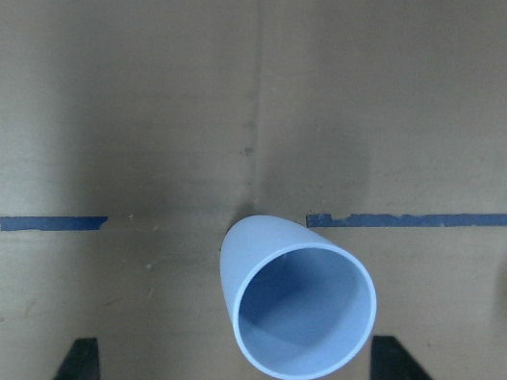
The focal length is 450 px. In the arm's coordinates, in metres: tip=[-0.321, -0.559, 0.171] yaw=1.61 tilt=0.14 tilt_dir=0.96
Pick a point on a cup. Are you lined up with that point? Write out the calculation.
Cup: at (299, 294)
Going straight down, the gripper lands at: (192, 216)
Error right in the picture ≈ 0.071 m
Error up in the picture ≈ -0.051 m
Picture right, in the arm's axes = (cos(yaw), sin(yaw)) = (cos(1.61), sin(1.61)) = (-0.039, 0.999)
Picture up, in the arm's axes = (-sin(yaw), cos(yaw)) = (-0.999, -0.039)
Move = error right × picture right + error up × picture up = 0.071 × (-0.039, 0.999) + (-0.051) × (-0.999, -0.039) = (0.048, 0.073) m
Goal = tip + move = (-0.321, -0.559) + (0.048, 0.073) = (-0.273, -0.486) m
Distance to move = √(0.048² + 0.073²) = 0.087 m
Lined up (within 0.02 m)? 0.087 ≥ 0.02, so no
